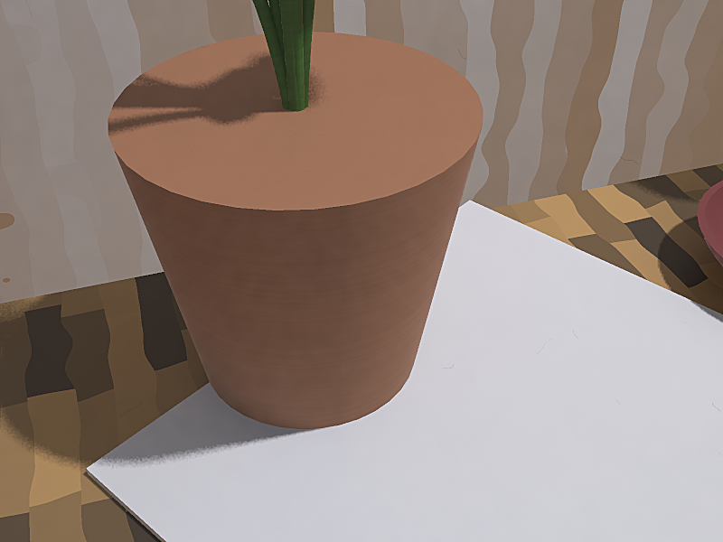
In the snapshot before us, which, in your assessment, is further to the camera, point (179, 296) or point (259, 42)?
point (259, 42)

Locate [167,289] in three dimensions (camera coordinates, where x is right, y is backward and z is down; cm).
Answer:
(-8.0, -36.0, 0.8)

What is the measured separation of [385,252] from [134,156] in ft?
0.24

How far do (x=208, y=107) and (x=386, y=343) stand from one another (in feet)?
0.30

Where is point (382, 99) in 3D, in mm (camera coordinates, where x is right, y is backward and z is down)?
(7, -268, -53)

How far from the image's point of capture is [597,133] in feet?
1.97

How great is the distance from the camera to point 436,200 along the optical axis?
0.794 ft

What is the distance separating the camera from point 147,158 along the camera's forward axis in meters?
0.24

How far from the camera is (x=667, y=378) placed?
31.5 centimetres

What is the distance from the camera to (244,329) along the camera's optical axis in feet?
0.85

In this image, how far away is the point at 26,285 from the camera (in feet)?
1.73

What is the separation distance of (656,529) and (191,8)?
0.34 m

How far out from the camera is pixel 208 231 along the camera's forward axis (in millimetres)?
232

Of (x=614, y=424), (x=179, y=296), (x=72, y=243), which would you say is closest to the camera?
(x=179, y=296)

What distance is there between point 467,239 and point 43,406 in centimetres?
18.6

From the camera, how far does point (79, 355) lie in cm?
32.9

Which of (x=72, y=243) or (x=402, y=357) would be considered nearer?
(x=402, y=357)

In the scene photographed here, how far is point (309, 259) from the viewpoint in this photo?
0.23m

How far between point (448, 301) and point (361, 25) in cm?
21.4

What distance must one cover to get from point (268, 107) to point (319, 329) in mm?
69

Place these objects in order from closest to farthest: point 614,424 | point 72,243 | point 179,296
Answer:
point 179,296 → point 614,424 → point 72,243

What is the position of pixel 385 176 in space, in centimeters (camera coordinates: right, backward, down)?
(0.6, -23.3, -2.5)
